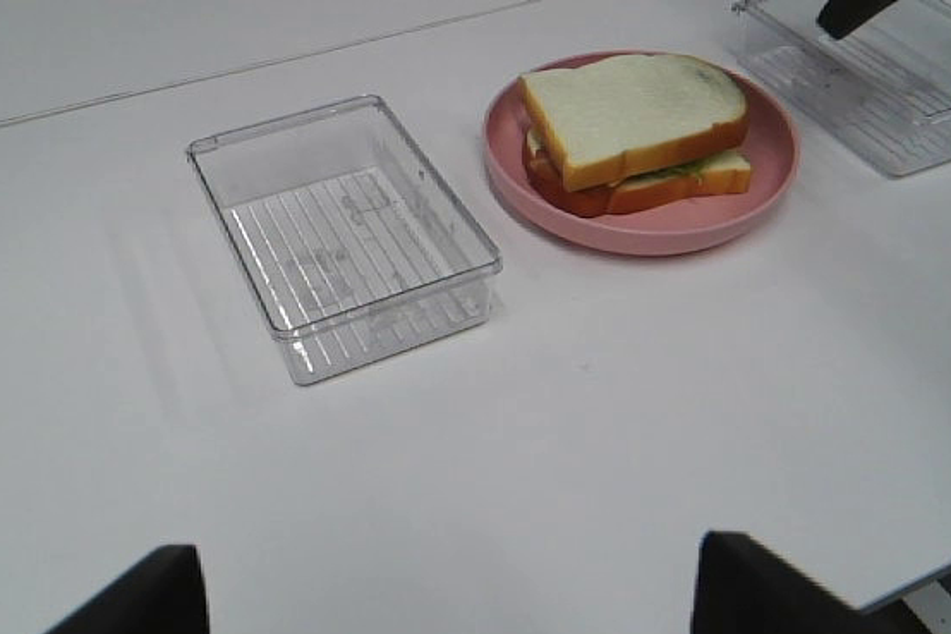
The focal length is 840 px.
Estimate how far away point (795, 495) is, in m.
0.420
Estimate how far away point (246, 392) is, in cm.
46.8
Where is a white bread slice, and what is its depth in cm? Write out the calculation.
Location: (622, 115)
Endpoints: (541, 134), (737, 87)
Span in the image = sqrt((737 - 541)**2 + (134 - 87)**2) = 202 px
Actual span ~ 13.7 cm
Depth = focal length * actual span / span in the image = 840 * 13.7 / 202 = 57.0 cm
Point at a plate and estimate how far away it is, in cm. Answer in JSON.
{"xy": [694, 224], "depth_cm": 54.9}
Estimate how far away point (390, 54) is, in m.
0.701
